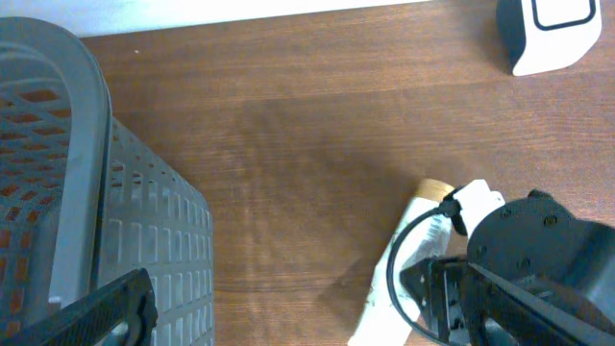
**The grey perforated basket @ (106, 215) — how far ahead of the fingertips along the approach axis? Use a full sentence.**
The approach-axis offset between the TCP and the grey perforated basket is 0.054 m.

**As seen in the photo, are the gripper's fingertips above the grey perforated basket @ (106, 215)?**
No.

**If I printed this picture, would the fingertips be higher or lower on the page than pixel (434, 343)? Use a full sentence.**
The fingertips are higher in the picture.

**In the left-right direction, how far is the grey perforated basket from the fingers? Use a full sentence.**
Measured left/right from the fingertips, the grey perforated basket sits 0.097 m to the left.

